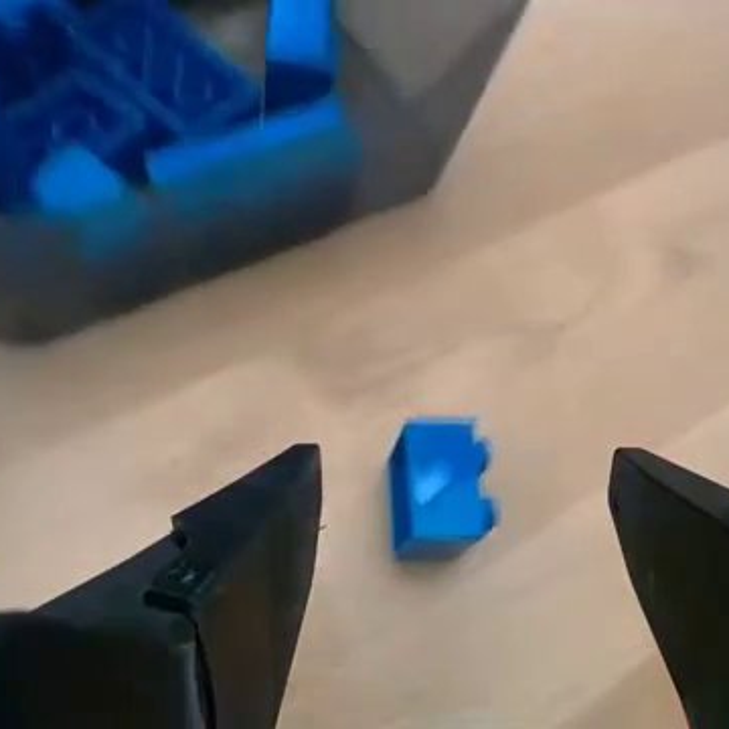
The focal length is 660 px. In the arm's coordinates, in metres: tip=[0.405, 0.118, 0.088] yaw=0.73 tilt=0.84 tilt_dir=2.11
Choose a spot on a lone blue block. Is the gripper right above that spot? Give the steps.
Lone blue block: at (438, 487)
Where the gripper would land: (371, 579)
Gap right in the image: about 0.013 m
Gap up in the image: about 0.019 m
Image right, in the arm's axes = (cos(yaw), sin(yaw)) = (cos(0.73), sin(0.73)) = (0.745, 0.667)
Image up, in the arm's axes = (-sin(yaw), cos(yaw)) = (-0.667, 0.745)
Move = gap right * image right + gap up * image up = 0.013 * (0.745, 0.667) + 0.019 * (-0.667, 0.745) = (-0.003, 0.023) m
New position = tip + move = (0.405, 0.118) + (-0.003, 0.023) = (0.402, 0.141) m
Length of the move = sqrt((-0.003)^2 + 0.023^2) = 0.023 m
Lined up (within 0.02 m)? 0.023 >= 0.02, so no
